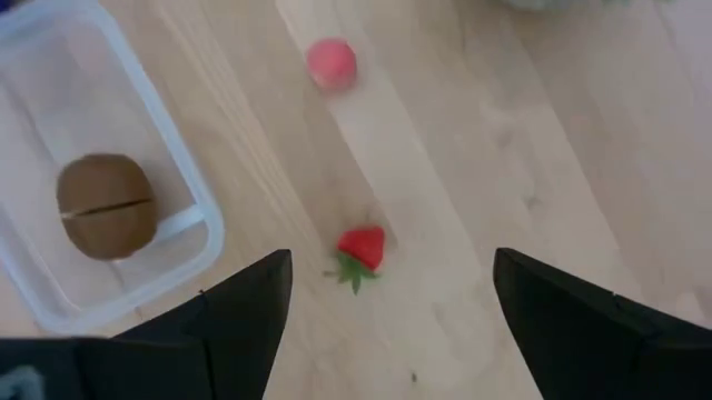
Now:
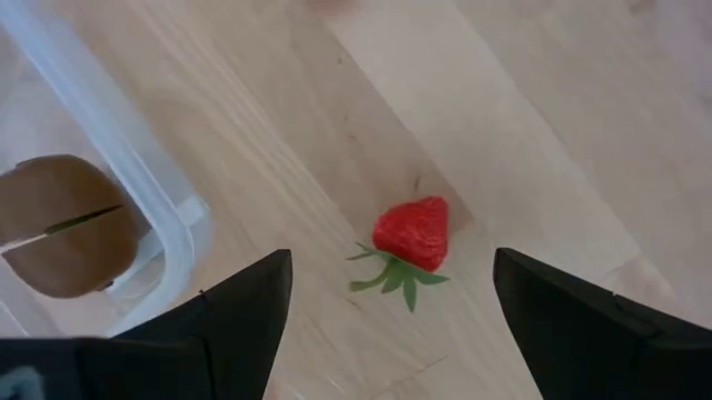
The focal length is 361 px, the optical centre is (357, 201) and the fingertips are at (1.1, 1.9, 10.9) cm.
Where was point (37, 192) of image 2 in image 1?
[100, 180]
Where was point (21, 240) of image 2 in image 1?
[82, 213]
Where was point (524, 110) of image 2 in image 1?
[435, 180]
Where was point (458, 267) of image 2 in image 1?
[387, 271]
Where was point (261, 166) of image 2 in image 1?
[265, 188]
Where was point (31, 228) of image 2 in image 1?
[93, 205]
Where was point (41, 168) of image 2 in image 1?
[103, 162]
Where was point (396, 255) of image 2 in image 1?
[353, 257]
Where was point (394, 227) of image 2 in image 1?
[353, 242]
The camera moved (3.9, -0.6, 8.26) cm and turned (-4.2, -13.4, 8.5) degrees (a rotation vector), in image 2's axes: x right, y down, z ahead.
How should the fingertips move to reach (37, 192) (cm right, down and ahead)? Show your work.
Same point in image 1: (100, 180)
Lens distortion: small
With the camera's turn undone = (100, 180) rotated by (4.2, 13.4, -8.5) degrees = (208, 185)
Disparity in x = 208 − 37 = 171 px
Pixels from centre = 208 − 357 = -149 px
Depth = (focal length × move right − pixels from centre × move ahead) ÷ disparity = (361 × 3.9 − (-149) × 8.26) ÷ 171 = (1407.9 − (-1230.74)) ÷ 171 = 2638.64 ÷ 171 = 15.4 cm
Right of the camera = (x − centre x) × depth ÷ focal length = (37 − 357) × 15.4 ÷ 361 = -13.7 cm
Down from the camera = (y − centre y) × depth ÷ focal length = (192 − 201) × 15.4 ÷ 361 = -0.4 cm
From the fingertips = (right, down, depth) − fingertips = (-13.7, -0.4, 15.4) − (1.1, 1.9, 10.9) = (-14.8, -2.3, 4.5) cm
Is that point where the fingertips would close? no
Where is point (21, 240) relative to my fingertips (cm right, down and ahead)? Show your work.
Same point in image 1: (82, 213)
Lens distortion: small
With the camera's turn undone = (82, 213) rotated by (4.2, 13.4, -8.5) degrees = (200, 216)
Disparity in x = 200 − 21 = 179 px
Pixels from centre = 200 − 357 = -157 px
Depth = (focal length × move right − pixels from centre × move ahead) ÷ disparity = (361 × 3.9 − (-157) × 8.26) ÷ 179 = (1407.9 − (-1296.82)) ÷ 179 = 2704.72 ÷ 179 = 15.1 cm
Right of the camera = (x − centre x) × depth ÷ focal length = (21 − 357) × 15.1 ÷ 361 = -14.1 cm
Down from the camera = (y − centre y) × depth ÷ focal length = (240 − 201) × 15.1 ÷ 361 = 1.6 cm
From the fingertips = (right, down, depth) − fingertips = (-14.1, 1.6, 15.1) − (1.1, 1.9, 10.9) = (-15.2, -0.3, 4.2) cm
Is that point where the fingertips would close? no
